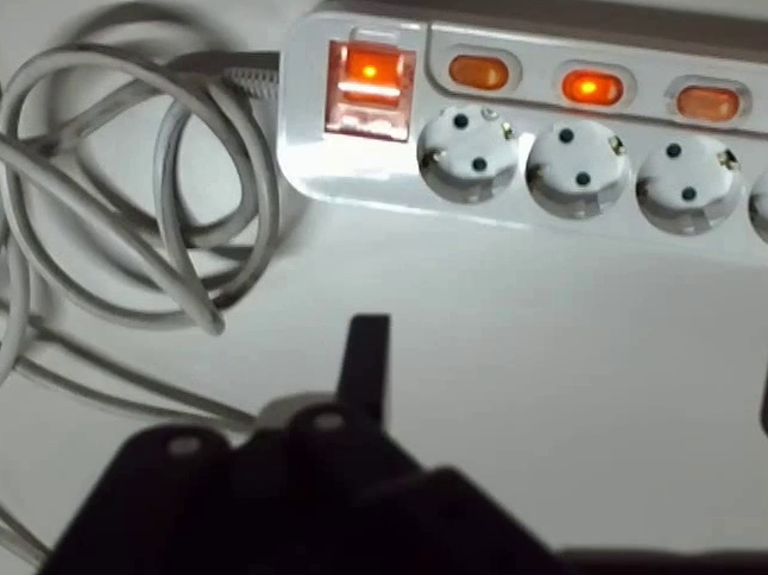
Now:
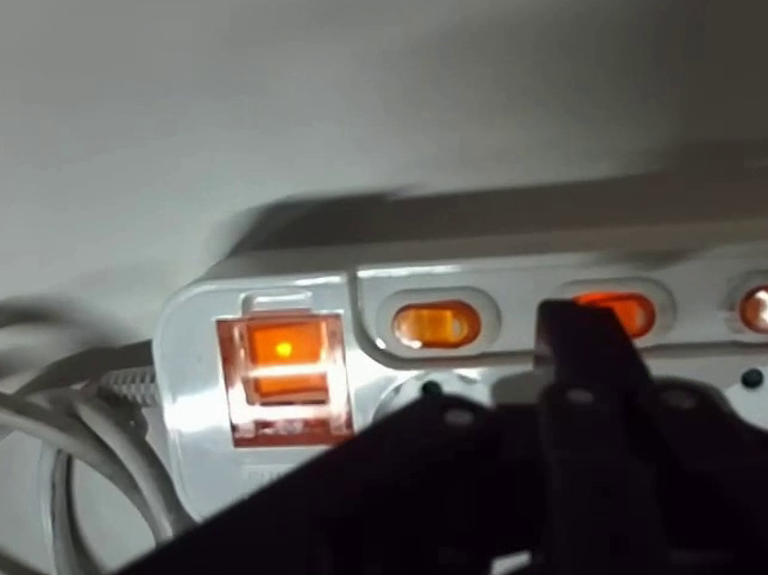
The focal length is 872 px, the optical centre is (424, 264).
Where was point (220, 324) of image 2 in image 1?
[332, 44]
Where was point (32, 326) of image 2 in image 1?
[170, 24]
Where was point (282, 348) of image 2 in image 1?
[368, 70]
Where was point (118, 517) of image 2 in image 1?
[208, 178]
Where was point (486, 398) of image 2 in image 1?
[500, 130]
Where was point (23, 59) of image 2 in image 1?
out of view
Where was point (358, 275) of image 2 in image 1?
[432, 27]
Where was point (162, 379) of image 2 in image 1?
[281, 75]
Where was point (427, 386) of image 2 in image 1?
[460, 115]
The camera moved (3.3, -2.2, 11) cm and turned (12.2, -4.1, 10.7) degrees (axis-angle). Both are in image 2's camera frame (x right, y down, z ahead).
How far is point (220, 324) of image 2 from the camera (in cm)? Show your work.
Match in image 1: (332, 44)
Lens distortion: small
With the camera's turn undone = (332, 44) rotated by (-12.2, 4.1, -10.7) degrees = (375, 248)
Shift in x = 375 - 220 = 155 px
Pixels from centre = 375 - 424 = -49 px
Depth = (focal length × move right - pixels from centre × move ahead) / shift = (872 × 3.3 - (-49) × 11) / 155 = (2877.6 - (-539)) / 155 = 3416.6 / 155 = 22.0 cm
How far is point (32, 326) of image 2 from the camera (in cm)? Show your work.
Match in image 1: (170, 24)
Lens distortion: small
With the camera's turn undone = (170, 24) rotated by (-12.2, 4.1, -10.7) degrees = (221, 260)
Shift in x = 221 - 32 = 189 px
Pixels from centre = 221 - 424 = -203 px
Depth = (focal length × move right - pixels from centre × move ahead) / shift = (872 × 3.3 - (-203) × 11) / 189 = (2877.6 - (-2233)) / 189 = 5110.6 / 189 = 27.0 cm
